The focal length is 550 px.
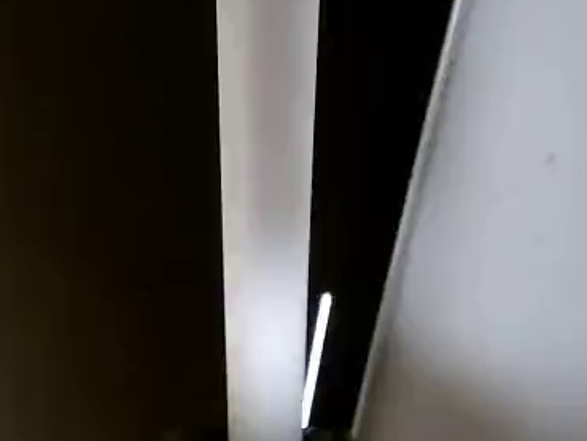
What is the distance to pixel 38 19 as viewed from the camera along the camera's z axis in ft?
0.394

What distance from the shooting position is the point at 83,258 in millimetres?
135

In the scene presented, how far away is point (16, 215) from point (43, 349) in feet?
0.141

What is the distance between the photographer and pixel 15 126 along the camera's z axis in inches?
5.38

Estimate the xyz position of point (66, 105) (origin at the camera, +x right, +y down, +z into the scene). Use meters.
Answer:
(-0.053, -0.027, 0.122)

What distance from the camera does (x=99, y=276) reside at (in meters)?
0.133

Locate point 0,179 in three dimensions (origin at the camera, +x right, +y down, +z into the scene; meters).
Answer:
(-0.084, -0.012, 0.148)

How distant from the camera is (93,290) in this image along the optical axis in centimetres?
13.6

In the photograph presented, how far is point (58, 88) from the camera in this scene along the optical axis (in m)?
0.122

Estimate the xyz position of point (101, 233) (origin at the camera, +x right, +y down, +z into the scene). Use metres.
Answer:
(-0.046, 0.003, 0.127)

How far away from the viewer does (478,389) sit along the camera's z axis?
0.112 meters

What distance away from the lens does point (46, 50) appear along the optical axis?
0.121 m

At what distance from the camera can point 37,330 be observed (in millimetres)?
159
